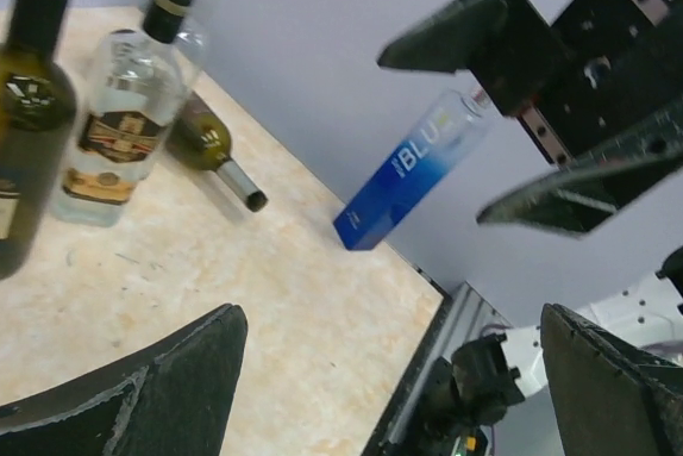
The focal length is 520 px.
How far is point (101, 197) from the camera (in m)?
0.513
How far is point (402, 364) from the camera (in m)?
0.703
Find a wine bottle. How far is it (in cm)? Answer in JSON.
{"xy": [198, 144], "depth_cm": 65.3}
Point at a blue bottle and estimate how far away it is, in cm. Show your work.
Pixel: (446, 135)
Opposite edges: (395, 149), (433, 187)
Span in pixels = √((433 − 395)² + (187 − 149)²) = 54 px
Actual span ≈ 7.4 cm
Depth = focal length × actual span / span in pixels = 520 × 7.4 / 54 = 71.3 cm
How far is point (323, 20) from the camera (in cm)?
82.1
